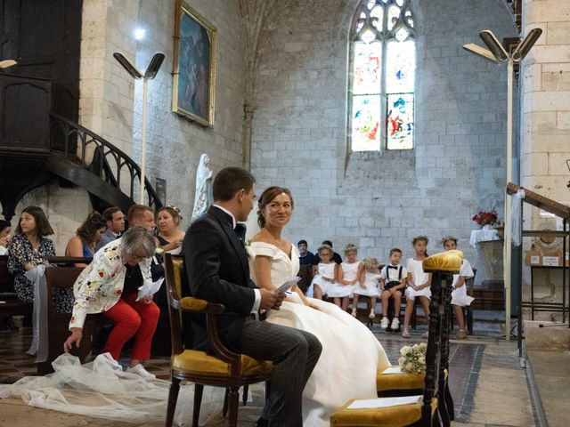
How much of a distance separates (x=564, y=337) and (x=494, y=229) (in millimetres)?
6181

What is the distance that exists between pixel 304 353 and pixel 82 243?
3.29m

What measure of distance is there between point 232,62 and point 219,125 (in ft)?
5.07

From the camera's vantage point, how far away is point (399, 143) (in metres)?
14.6

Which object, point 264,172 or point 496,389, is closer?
point 496,389

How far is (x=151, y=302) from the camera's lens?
477cm

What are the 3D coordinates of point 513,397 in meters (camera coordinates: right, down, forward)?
(1.40, 1.13, 4.23)

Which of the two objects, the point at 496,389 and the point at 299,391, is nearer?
the point at 299,391

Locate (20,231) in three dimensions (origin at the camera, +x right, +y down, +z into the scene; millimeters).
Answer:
(-2292, 158, 5961)

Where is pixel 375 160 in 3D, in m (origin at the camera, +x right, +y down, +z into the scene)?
(1.92, -1.12, 14.60)

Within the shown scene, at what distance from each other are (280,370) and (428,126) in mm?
11914

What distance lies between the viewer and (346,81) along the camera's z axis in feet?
48.4

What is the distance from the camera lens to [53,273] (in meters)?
4.65

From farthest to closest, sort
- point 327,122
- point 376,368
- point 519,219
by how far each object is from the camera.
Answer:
point 327,122
point 519,219
point 376,368

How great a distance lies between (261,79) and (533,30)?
28.7 ft

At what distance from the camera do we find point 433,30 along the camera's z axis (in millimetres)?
14172

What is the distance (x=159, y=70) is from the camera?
11422mm

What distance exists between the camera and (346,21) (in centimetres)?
1491

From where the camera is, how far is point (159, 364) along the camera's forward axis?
17.3 ft

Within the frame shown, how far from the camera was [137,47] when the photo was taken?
1077 cm

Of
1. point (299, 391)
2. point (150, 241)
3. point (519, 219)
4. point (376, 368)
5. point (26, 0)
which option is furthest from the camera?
point (26, 0)

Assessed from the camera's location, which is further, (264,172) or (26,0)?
(264,172)

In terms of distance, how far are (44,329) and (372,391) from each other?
2.48 meters
